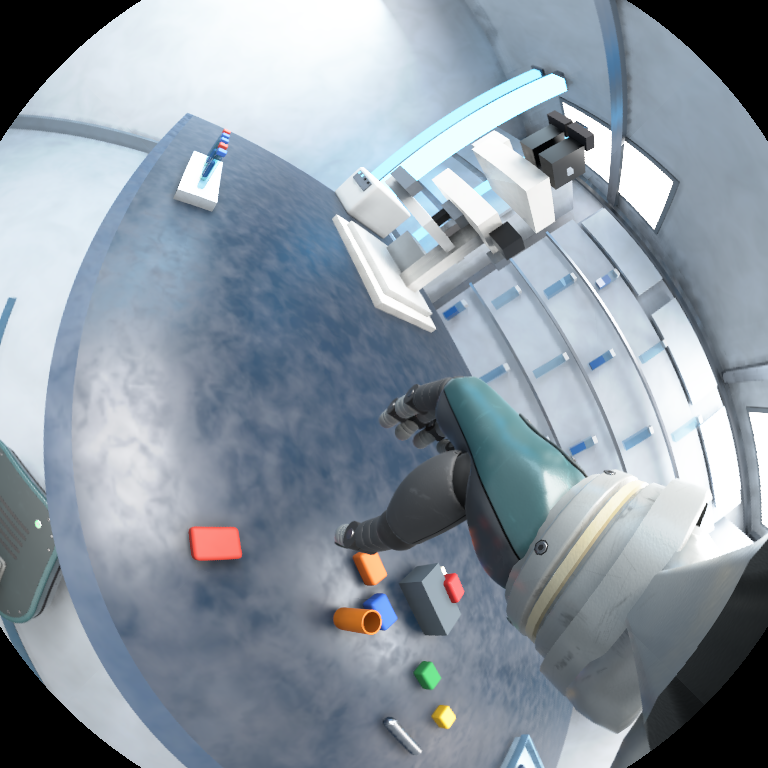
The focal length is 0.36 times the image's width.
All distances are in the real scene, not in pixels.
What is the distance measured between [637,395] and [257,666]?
2633 mm

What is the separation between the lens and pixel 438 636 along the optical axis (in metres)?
0.34

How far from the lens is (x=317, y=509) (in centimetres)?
33.2

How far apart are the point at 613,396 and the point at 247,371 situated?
248.2cm

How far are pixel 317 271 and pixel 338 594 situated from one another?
0.69 m

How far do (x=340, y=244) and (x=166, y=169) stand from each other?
0.64m

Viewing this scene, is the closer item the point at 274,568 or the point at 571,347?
the point at 274,568

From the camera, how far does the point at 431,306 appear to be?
4.643 feet

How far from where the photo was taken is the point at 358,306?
730mm

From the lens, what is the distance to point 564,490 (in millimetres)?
62

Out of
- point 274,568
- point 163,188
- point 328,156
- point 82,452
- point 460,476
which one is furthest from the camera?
point 328,156

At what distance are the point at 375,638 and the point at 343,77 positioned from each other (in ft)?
10.86

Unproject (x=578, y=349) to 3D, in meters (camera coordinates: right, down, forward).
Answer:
(1.638, -0.291, 1.891)

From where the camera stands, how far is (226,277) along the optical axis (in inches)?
15.65

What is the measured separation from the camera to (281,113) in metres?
1.49

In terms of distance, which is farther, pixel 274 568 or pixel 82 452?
pixel 274 568

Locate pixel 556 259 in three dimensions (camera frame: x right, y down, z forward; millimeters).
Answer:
(1574, -1136, 1974)

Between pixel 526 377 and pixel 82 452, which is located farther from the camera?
pixel 526 377

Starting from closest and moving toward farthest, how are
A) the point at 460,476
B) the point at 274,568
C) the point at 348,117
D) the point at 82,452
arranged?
the point at 460,476 → the point at 82,452 → the point at 274,568 → the point at 348,117

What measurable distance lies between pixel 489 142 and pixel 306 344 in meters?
0.95

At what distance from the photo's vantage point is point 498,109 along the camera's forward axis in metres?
1.20

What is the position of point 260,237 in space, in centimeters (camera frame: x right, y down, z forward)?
(-28.7, -34.1, 52.9)

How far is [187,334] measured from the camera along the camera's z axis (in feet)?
0.98
